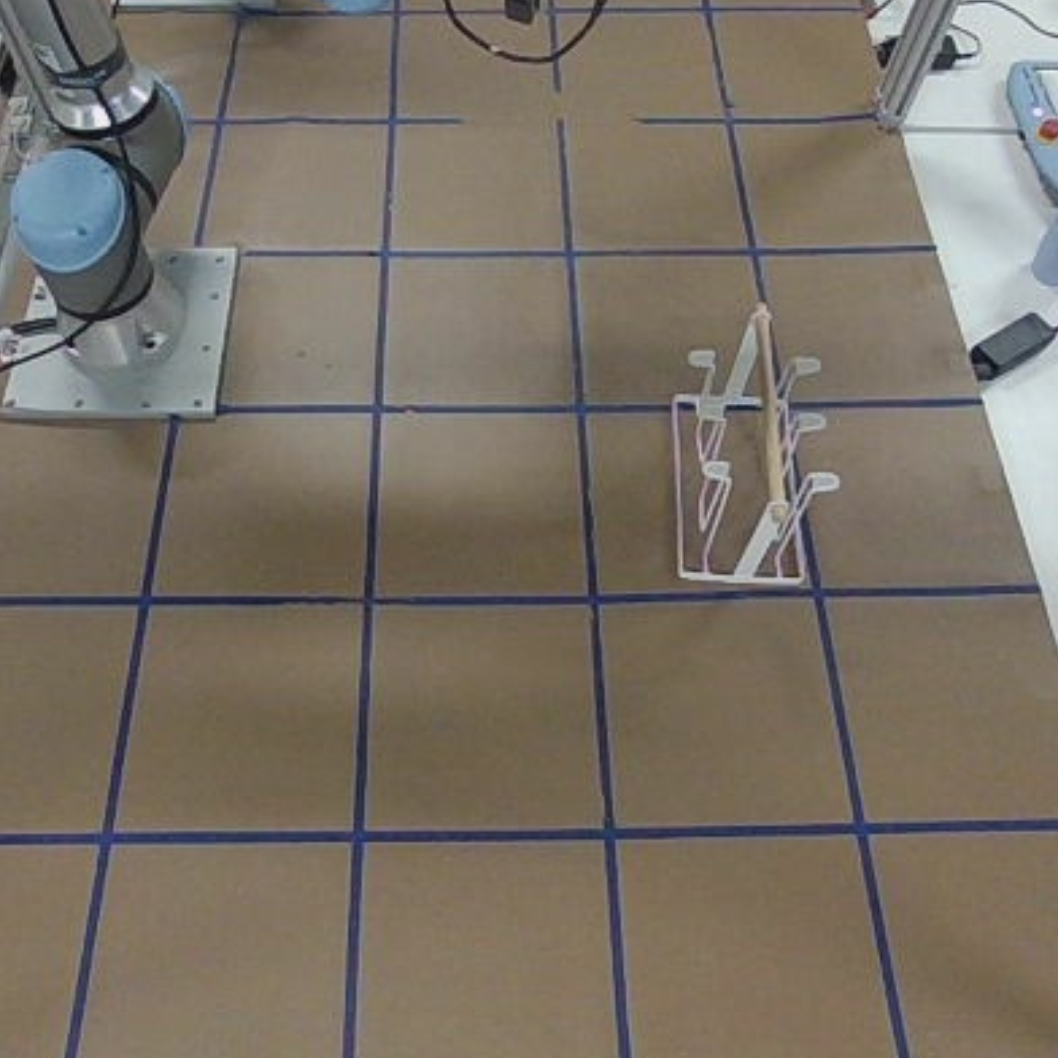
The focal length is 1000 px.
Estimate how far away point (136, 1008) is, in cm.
87.5
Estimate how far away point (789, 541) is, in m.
1.080
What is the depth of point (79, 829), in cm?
94.8
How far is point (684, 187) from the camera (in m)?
1.349
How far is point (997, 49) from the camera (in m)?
1.600
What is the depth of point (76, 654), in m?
1.033
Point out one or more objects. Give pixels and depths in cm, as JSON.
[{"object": "black power adapter", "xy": [1013, 344], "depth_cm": 128.8}, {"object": "white wire cup rack", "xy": [740, 495], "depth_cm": 111.7}]
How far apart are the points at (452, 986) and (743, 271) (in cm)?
88.8
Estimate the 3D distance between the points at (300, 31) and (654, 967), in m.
1.336
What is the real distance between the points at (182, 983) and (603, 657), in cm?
49.3
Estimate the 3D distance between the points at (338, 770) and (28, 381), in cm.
59.7
